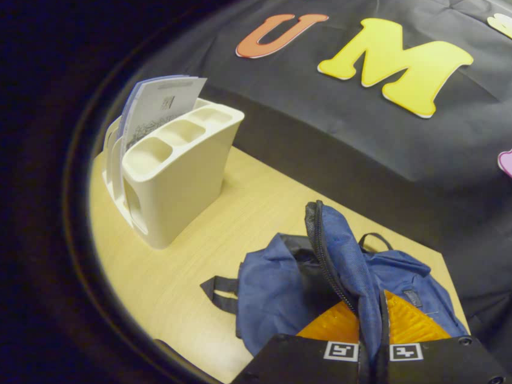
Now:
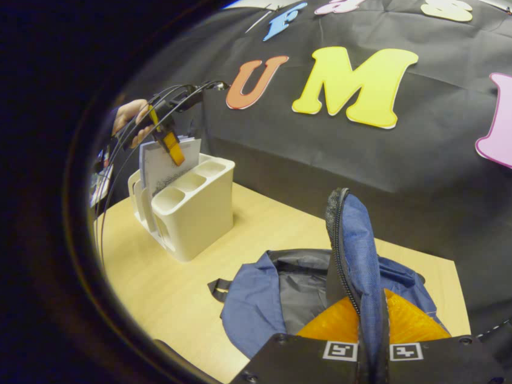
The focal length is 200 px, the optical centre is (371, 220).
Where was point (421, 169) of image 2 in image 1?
[444, 165]
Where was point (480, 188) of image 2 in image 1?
[488, 194]
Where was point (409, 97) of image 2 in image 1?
[452, 94]
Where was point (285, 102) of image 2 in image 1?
[310, 59]
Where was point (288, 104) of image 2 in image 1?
[314, 62]
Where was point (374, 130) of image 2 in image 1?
[408, 114]
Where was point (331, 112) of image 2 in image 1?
[365, 83]
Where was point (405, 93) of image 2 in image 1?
[449, 88]
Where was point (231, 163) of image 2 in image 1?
[240, 114]
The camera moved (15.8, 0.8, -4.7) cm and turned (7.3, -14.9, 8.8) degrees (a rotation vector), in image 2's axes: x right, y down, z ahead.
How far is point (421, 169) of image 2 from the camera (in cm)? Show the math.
Same point in image 1: (444, 165)
Lens distortion: too large to triangulate
Depth ≈ 48.3 cm
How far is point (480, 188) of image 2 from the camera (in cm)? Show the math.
Same point in image 1: (488, 194)
Lens distortion: too large to triangulate
Depth ≈ 45.4 cm
